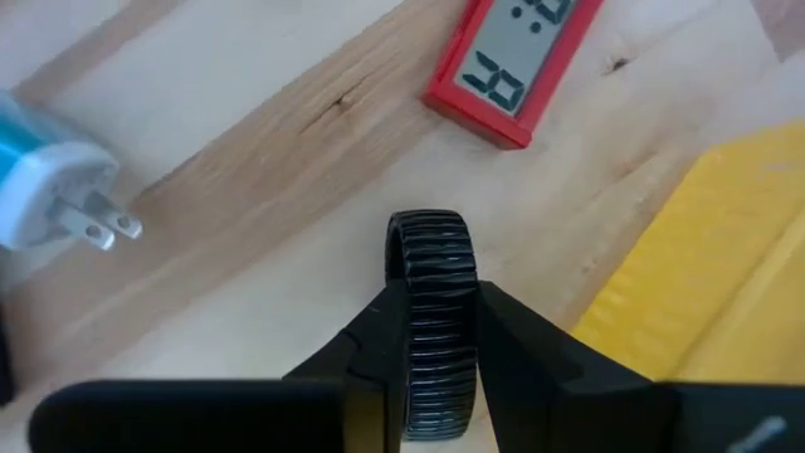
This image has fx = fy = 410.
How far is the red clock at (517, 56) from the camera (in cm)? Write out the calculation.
True span ≈ 3.3 cm
Edges: (459, 26), (559, 78)
Apparent span = √((559 - 459)² + (78 - 26)²) = 113 px
Depth = focal length × true span / apparent span = 410 × 3.3 / 113 = 12.0 cm
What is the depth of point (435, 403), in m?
0.100
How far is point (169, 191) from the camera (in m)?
0.123
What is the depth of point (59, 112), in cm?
11.6
